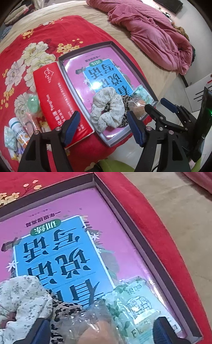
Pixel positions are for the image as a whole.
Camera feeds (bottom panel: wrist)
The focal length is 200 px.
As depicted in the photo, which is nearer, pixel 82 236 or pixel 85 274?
pixel 85 274

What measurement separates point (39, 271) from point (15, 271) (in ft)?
0.13

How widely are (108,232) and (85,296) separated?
0.10 m

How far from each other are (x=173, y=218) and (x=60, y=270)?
18.2cm

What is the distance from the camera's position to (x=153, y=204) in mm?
308

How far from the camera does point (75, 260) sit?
0.828 ft

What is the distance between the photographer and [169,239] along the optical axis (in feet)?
0.82

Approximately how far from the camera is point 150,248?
0.708 ft

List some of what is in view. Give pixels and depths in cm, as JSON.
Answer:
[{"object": "white floral scrunchie", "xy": [18, 298], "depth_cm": 18.7}, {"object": "shallow grey box", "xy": [61, 231], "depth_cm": 28.5}, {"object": "green packet", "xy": [134, 311], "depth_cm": 17.6}]

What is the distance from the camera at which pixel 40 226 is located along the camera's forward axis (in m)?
0.30

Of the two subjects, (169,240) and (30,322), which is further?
(169,240)

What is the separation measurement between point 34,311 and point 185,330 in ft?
0.49

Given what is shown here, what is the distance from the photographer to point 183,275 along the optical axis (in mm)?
223

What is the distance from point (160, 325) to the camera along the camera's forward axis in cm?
10.3

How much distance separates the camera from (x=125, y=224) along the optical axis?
0.872 ft

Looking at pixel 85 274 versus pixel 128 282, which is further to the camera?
pixel 85 274

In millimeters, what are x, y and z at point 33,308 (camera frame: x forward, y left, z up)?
(173, 68, -47)

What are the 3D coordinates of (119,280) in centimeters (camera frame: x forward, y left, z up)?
(23.1, -1.6, -2.6)
